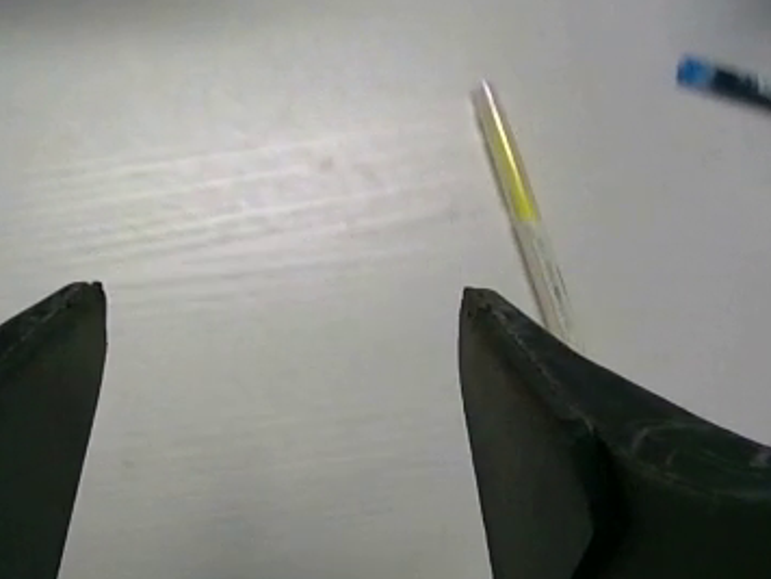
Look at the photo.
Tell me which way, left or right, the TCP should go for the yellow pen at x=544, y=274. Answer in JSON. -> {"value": "right"}
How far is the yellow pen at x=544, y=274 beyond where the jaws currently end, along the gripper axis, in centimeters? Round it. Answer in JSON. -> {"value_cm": 10}
